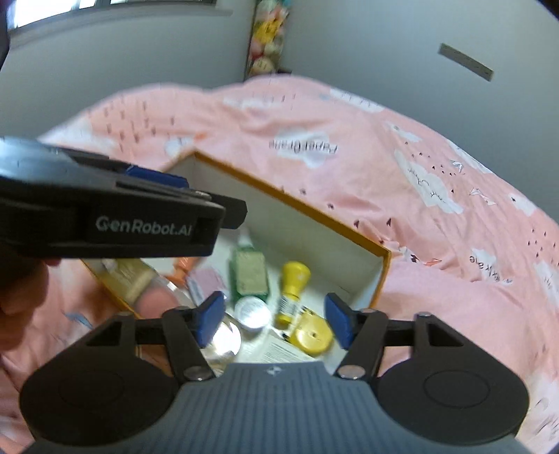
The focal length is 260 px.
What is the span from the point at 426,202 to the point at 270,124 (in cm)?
43.0

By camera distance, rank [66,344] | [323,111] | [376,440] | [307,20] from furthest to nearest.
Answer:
[307,20], [323,111], [66,344], [376,440]

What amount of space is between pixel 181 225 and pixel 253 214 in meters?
0.286

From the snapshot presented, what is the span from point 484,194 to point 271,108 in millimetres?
765

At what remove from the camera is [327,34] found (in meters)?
1.562

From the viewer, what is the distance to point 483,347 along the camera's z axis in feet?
0.662

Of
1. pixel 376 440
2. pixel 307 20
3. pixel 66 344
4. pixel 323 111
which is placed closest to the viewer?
pixel 376 440

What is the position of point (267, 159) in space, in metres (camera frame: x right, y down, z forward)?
(-0.017, -0.168, 0.563)

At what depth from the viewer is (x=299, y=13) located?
1.525 m

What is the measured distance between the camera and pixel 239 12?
1.437 m

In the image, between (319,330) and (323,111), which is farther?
(323,111)

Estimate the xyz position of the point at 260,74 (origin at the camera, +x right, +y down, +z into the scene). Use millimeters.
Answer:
(-119, -1306, 1838)

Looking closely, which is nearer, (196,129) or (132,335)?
(132,335)

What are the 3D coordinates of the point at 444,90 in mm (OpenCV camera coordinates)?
(1217, -1035, 1372)

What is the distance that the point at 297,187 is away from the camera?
0.451 meters

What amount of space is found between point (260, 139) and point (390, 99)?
5.158 feet

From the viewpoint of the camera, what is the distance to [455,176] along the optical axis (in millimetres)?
685

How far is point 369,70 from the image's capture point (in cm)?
159.2

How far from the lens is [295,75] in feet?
6.261

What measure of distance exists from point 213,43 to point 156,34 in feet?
1.676

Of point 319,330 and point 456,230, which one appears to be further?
point 456,230

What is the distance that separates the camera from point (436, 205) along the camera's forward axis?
1.837ft

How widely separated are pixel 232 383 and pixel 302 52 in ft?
7.532
